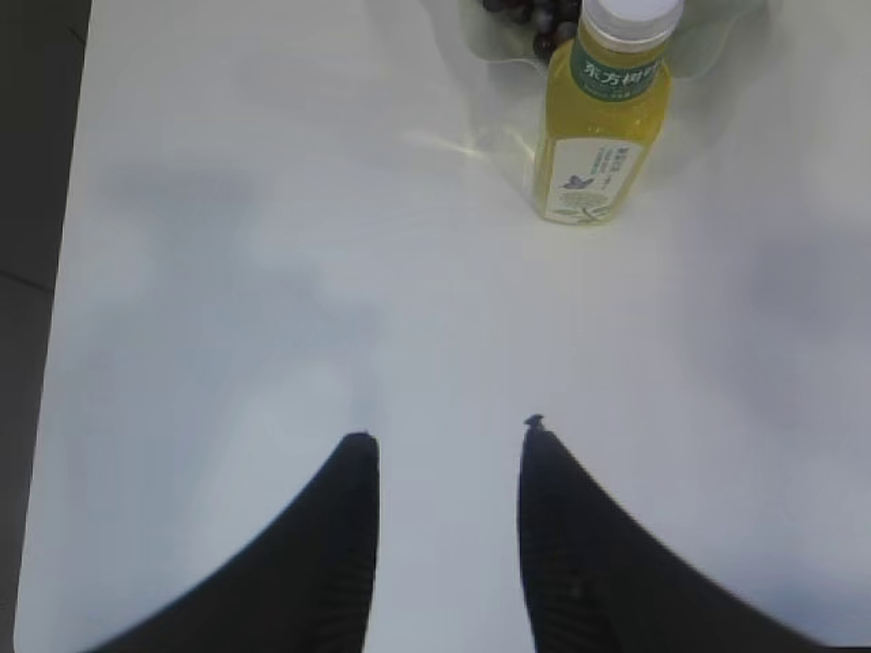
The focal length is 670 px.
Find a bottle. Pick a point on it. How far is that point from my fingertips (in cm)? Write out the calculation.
Where the fingertips would meet: pixel (448, 480), depth ≈ 12.0 cm
Bottle: pixel (609, 82), depth ≈ 30.8 cm
Ahead = object depth - fingertip depth = 30.8 - 12.0 = 18.8 cm
Right of the fingertips ≈ 7.7 cm
Down from the fingertips ≈ -13.3 cm
Total distance = √(ahead² + right² + down²) = √(18.8² + 7.7² + (-13.3)²) = 24.3 cm
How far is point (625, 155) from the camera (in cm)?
35.2
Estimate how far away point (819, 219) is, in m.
0.449
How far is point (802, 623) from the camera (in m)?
0.394
